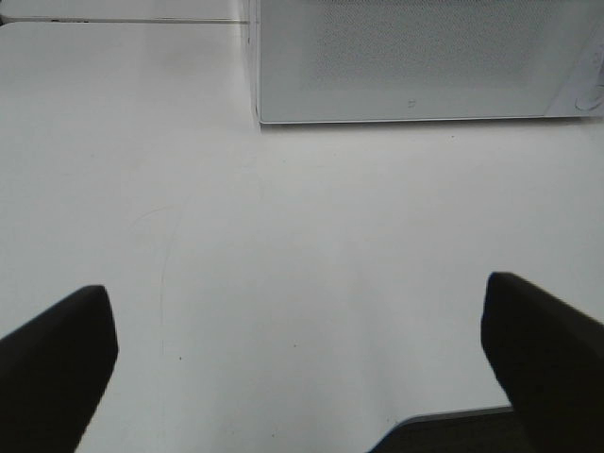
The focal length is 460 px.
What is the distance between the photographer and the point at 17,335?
9.3cm

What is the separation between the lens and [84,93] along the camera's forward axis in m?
0.562

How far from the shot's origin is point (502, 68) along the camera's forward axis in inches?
20.02

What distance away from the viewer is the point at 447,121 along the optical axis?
0.579 metres

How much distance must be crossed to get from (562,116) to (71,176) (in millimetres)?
569

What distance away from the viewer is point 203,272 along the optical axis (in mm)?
418

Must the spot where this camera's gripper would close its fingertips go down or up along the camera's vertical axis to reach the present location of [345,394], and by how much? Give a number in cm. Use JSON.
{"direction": "down", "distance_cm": 11.4}

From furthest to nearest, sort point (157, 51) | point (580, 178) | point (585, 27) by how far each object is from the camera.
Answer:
point (157, 51) > point (580, 178) > point (585, 27)

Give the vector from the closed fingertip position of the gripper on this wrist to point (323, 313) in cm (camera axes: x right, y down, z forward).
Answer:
(2.0, 6.1, 28.1)

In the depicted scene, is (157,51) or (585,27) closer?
(585,27)

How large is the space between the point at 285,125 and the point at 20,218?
289mm

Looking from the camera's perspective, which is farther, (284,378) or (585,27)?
(585,27)

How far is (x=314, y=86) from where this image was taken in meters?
0.493

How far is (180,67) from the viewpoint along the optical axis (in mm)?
611

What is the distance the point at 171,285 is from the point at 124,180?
0.451 ft

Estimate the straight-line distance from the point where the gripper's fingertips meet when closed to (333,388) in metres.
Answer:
0.266

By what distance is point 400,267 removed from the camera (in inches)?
17.21

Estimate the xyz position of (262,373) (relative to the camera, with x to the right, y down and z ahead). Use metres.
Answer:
(-0.029, 0.131, 0.366)

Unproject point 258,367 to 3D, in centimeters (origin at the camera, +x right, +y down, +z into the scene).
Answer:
(-3.3, 12.7, 36.8)

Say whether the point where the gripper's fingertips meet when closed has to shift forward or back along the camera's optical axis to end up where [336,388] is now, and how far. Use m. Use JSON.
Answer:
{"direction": "forward", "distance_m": 0.242}

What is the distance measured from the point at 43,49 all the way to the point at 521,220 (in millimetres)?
617

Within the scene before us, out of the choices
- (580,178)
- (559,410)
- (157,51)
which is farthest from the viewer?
(157,51)

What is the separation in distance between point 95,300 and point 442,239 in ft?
1.307

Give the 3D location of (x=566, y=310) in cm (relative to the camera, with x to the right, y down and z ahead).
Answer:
(5.5, 2.1, 9.7)

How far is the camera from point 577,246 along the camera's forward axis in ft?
1.536

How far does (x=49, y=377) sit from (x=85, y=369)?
0.014 m

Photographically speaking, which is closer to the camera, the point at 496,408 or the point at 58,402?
the point at 58,402
